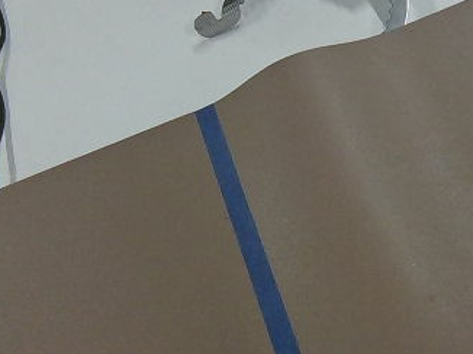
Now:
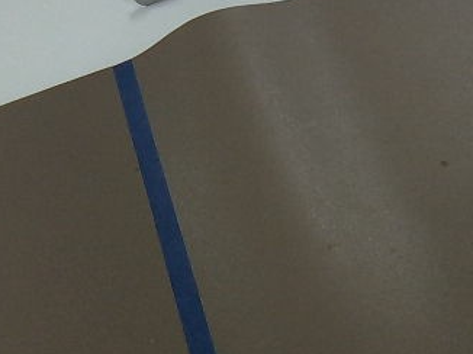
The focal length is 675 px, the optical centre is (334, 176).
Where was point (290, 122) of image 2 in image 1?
[380, 166]
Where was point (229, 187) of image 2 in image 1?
[322, 235]
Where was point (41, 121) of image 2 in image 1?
[127, 169]
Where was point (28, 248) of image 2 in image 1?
[123, 301]
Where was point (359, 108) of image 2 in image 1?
[449, 149]
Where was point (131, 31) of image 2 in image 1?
[196, 64]
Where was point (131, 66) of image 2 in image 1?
[213, 111]
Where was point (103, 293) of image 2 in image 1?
[202, 347]
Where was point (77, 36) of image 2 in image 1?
[143, 71]
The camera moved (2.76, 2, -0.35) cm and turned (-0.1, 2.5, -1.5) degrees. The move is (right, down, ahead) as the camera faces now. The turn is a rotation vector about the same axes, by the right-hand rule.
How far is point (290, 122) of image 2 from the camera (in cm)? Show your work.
In image 1: (380, 166)
Lens distortion: small
With the camera's turn undone = (380, 166) rotated by (0.1, -2.5, 1.5) degrees = (351, 166)
Disparity in x = 351 - 290 = 61 px
Pixels from centre = 351 - 334 = 17 px
Depth = (focal length · move right - pixels from centre · move ahead) / disparity = (675 · 2.76 - 17 · (-0.35)) / 61 = (1863 - (-5.95)) / 61 = 1868.95 / 61 = 30.6 cm
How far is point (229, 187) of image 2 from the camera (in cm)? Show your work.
In image 1: (322, 235)
Lens distortion: small
With the camera's turn undone = (322, 235) rotated by (0.1, -2.5, 1.5) degrees = (291, 233)
Disparity in x = 291 - 229 = 62 px
Pixels from centre = 291 - 334 = -43 px
Depth = (focal length · move right - pixels from centre · move ahead) / disparity = (675 · 2.76 - (-43) · (-0.35)) / 62 = (1863 - 15.05) / 62 = 1847.95 / 62 = 29.8 cm
